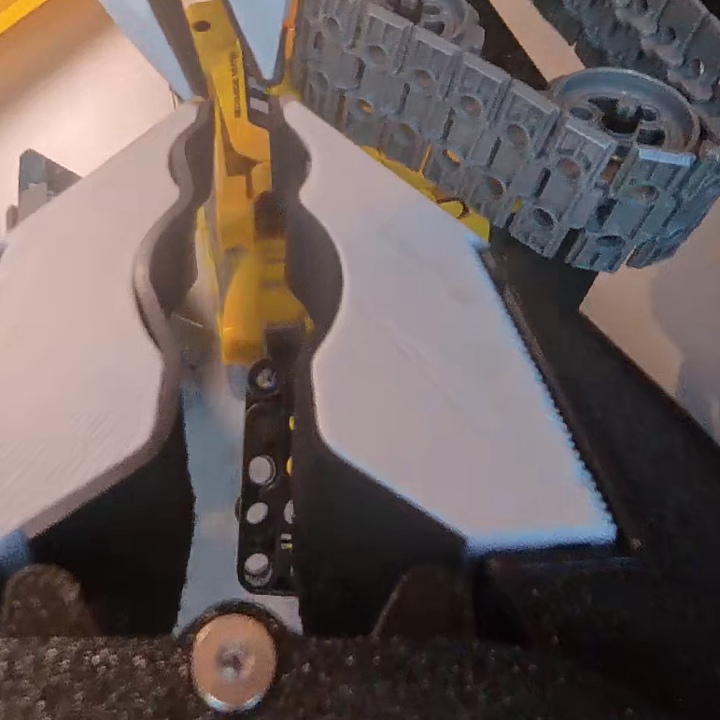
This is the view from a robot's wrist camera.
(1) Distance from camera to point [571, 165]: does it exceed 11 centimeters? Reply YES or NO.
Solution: YES
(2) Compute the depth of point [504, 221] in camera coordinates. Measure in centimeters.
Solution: 17.3 centimeters
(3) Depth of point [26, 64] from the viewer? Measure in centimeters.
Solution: 35.0 centimeters
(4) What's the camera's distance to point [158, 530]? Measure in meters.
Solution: 0.077 meters
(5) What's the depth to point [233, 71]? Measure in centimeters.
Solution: 16.9 centimeters
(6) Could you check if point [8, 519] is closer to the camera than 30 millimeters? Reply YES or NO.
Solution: NO
